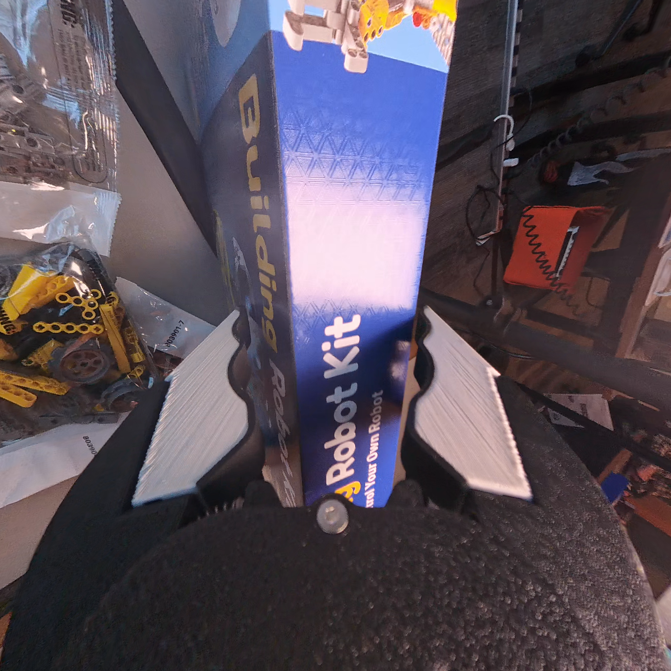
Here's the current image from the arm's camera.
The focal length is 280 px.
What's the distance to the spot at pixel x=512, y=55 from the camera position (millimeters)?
I'd estimate 1095 mm.

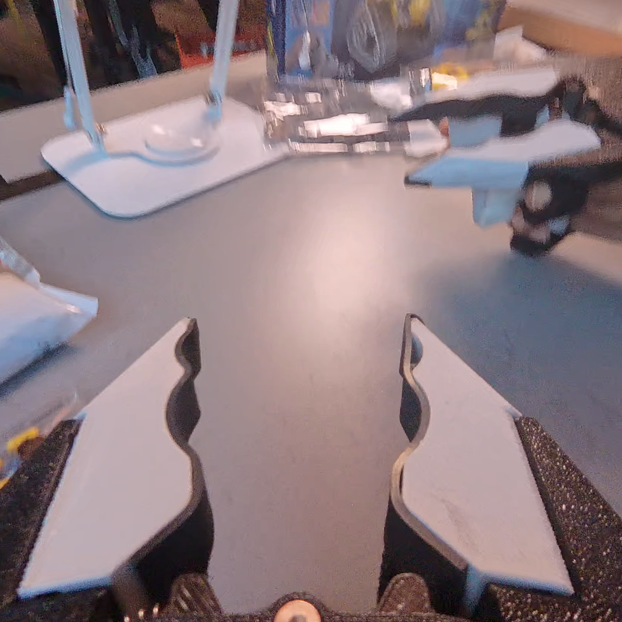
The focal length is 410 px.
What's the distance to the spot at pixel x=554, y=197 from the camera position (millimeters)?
I'd estimate 253 mm.

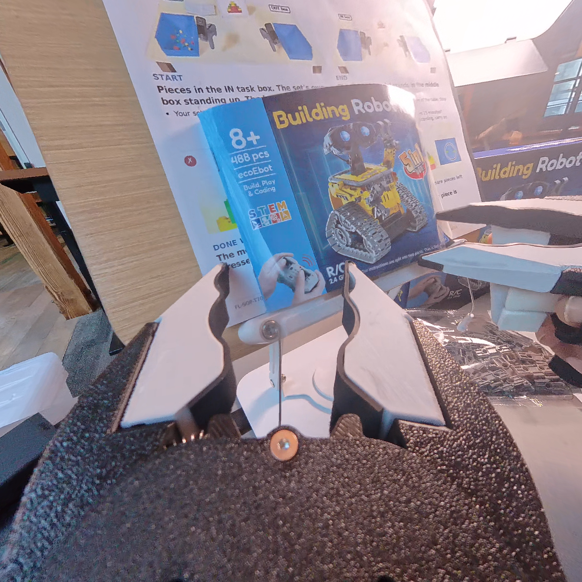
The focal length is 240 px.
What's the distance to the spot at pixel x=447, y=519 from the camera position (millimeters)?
I'd estimate 42 mm.

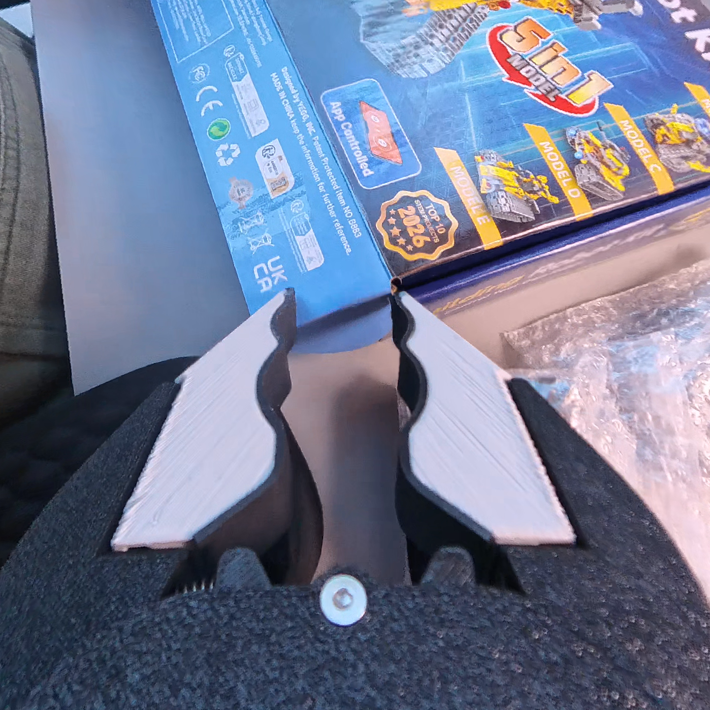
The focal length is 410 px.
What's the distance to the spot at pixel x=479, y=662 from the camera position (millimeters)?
I'd estimate 48 mm.

